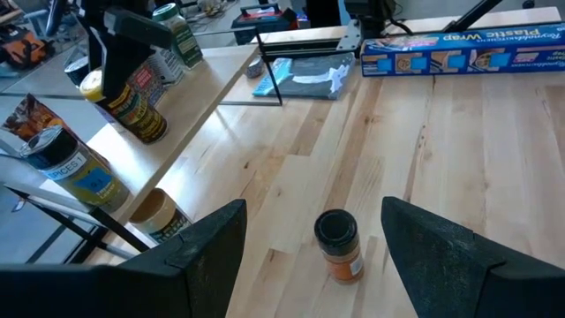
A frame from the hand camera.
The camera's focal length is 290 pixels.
1. How distant is the jar at pixel <131, 105> from the gripper fingertips in cm? A rough figure will do.
34
2. Approach-axis distance from fingertips to the dark lid at pixel <338, 245>, please. In cm, please. A rough figure will do.
14
3. Sideways and up-down adjustment to point the claw at the dark lid at pixel <338, 245> in cm? A rough figure will do. Count right and up as positive.
4, -12
